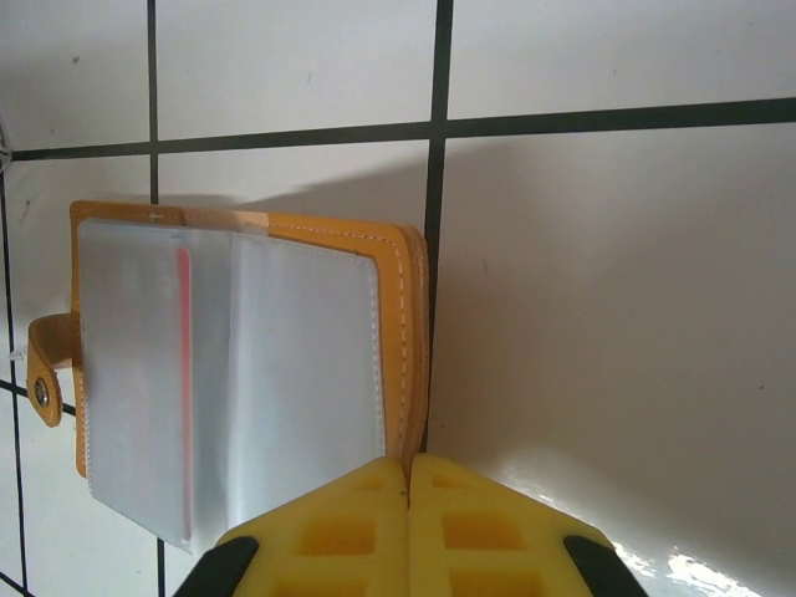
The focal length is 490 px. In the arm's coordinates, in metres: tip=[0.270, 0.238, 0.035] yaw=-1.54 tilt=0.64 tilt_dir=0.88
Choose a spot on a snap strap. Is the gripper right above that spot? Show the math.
Snap strap: pixel (45, 373)
Spot straight below the gripper: (459, 444)
Gap right in the image ≈ -0.132 m
Gap up in the image ≈ 0.011 m
Image right, in the arm's axes = (cos(yaw), sin(yaw)) = (cos(-1.54), sin(-1.54)) = (0.031, -1.000)
Image up, in the arm's axes = (-sin(yaw), cos(yaw)) = (1.000, 0.031)
Move = gap right * image right + gap up * image up = -0.132 * (0.031, -1.000) + 0.011 * (1.000, 0.031) = (0.007, 0.132) m
Goal = tip + move = (0.270, 0.238) + (0.007, 0.132) = (0.277, 0.370) m
Distance to move = sqrt(0.007^2 + 0.132^2) = 0.132 m
Lined up (within 0.02 m)? 0.132 >= 0.02, so no
